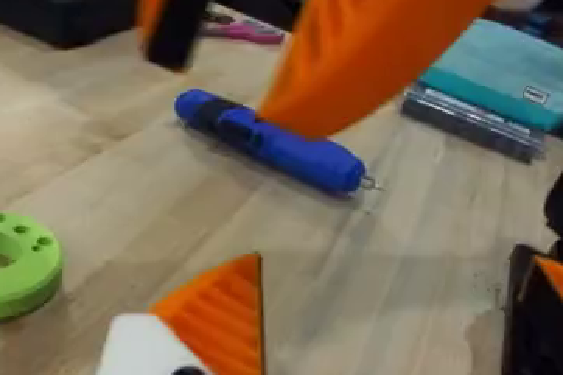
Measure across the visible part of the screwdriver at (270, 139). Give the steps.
True span ≈ 22.6 cm
Edge pixels: (178, 99), (377, 187)
Span in the image = sqrt((377 - 178)^2 + (187 - 99)^2) = 218 px
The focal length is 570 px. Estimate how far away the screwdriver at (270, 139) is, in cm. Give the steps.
Distance from the camera = focal length * true span / span in the image = 570 * 22.6 / 218 = 59.1 cm
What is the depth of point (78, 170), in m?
0.49
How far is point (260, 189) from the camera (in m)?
0.54
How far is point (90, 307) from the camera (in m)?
0.37
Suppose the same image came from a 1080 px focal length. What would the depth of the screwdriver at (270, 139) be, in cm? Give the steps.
Distance from the camera = focal length * true span / span in the image = 1080 * 22.6 / 218 = 112.0 cm
